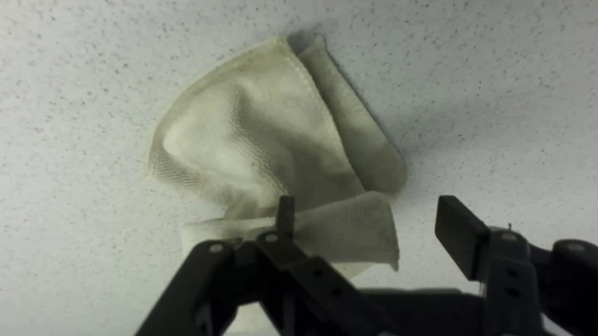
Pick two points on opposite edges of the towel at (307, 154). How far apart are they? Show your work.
Real size ~ 17.4 cm
Opposite edges: (152, 141), (403, 162)
Size in the image = sqrt((403 - 152)**2 + (162 - 141)**2) = 252 px
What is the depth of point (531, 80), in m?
0.22
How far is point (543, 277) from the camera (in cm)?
11.3
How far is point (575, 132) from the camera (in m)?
0.25
